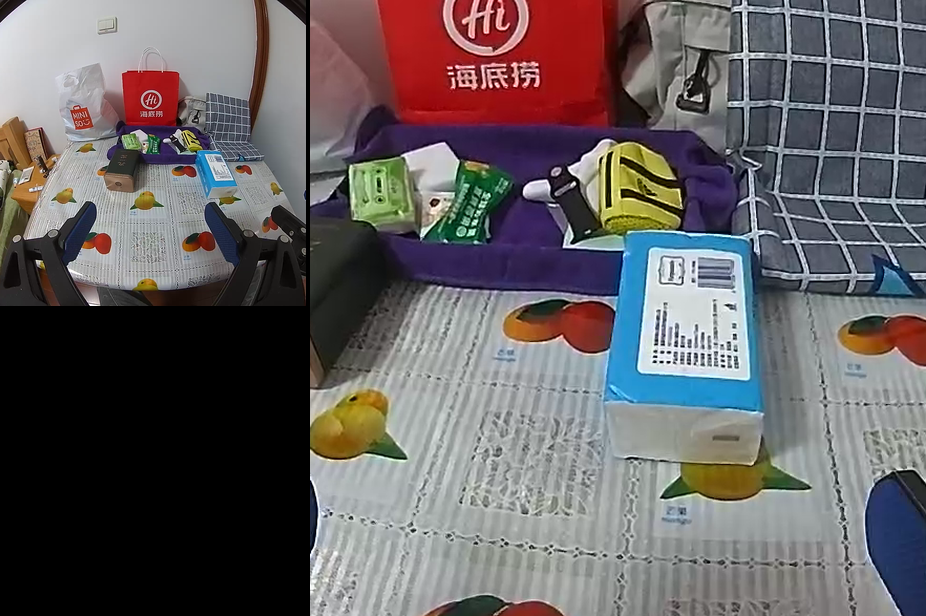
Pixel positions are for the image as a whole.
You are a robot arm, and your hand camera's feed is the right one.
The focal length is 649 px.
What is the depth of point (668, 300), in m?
0.404
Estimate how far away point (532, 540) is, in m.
0.340
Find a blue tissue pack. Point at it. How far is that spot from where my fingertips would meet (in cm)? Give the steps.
Where the fingertips would meet: pixel (598, 464), depth: about 12.9 cm
Blue tissue pack: pixel (686, 338), depth: about 37.8 cm
Ahead = object depth - fingertip depth = 37.8 - 12.9 = 24.9 cm
Right of the fingertips: about 5.4 cm
Down from the fingertips: about -0.5 cm
Total distance = sqrt(ahead^2 + right^2 + down^2) = sqrt(24.9^2 + 5.4^2 + (-0.5)^2) = 25.5 cm
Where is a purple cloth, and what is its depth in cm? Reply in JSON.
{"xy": [476, 256], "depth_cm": 49.0}
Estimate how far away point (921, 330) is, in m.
0.453
